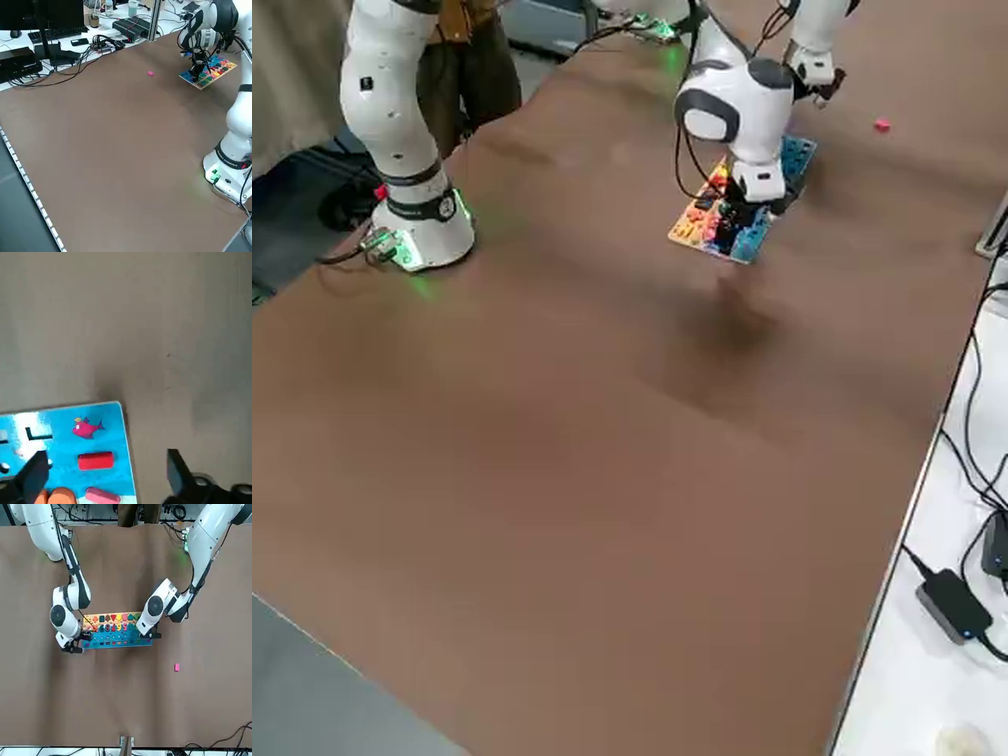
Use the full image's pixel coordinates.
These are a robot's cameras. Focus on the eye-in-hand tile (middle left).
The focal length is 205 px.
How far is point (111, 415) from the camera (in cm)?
18.2
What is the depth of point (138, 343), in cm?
17.3
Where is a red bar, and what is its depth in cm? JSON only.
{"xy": [95, 460], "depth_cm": 18.5}
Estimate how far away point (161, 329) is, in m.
0.170
